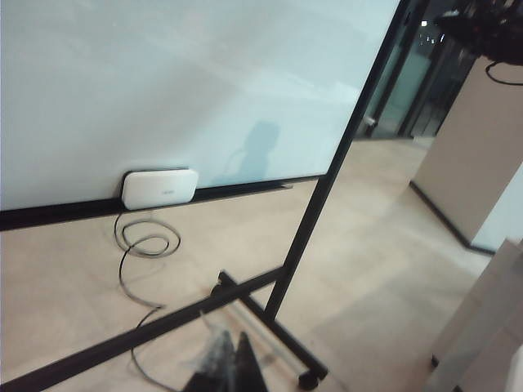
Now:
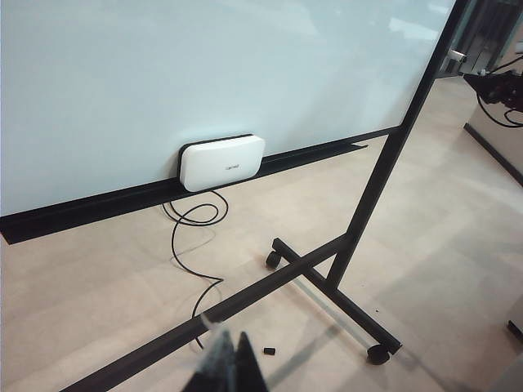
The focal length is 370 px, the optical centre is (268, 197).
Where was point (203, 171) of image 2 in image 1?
[143, 193]
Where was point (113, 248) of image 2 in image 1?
[62, 273]
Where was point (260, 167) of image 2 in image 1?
[194, 195]
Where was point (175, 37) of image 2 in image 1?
[125, 90]
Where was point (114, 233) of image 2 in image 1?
[64, 260]
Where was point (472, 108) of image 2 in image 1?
[417, 167]
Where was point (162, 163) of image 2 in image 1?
[106, 185]
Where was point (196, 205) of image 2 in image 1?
[147, 236]
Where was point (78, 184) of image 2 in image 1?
[35, 195]
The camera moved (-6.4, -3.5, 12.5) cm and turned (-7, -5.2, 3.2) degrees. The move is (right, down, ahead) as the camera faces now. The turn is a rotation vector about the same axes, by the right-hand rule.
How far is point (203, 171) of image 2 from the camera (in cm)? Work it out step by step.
In image 1: (143, 193)
Lens distortion: small
Corrected for the turn = (143, 193) rotated by (7, 5.2, -3.2) degrees = (177, 154)
Shift in x = 177 - 203 = -26 px
Pixels from centre = 177 - 268 = -91 px
Depth = (focal length · move right - pixels from centre · move ahead) / shift = (370 · (-6.4) - (-91) · 12.5) / (-26) = (-2368 - (-1137.5)) / (-26) = -1230.5 / (-26) = 47.3 cm
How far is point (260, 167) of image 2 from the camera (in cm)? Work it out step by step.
In image 1: (194, 195)
Lens distortion: small
Corrected for the turn = (194, 195) rotated by (7, 5.2, -3.2) degrees = (227, 153)
Shift in x = 227 - 260 = -33 px
Pixels from centre = 227 - 268 = -41 px
Depth = (focal length · move right - pixels from centre · move ahead) / shift = (370 · (-6.4) - (-41) · 12.5) / (-33) = (-2368 - (-512.5)) / (-33) = -1855.5 / (-33) = 56.2 cm
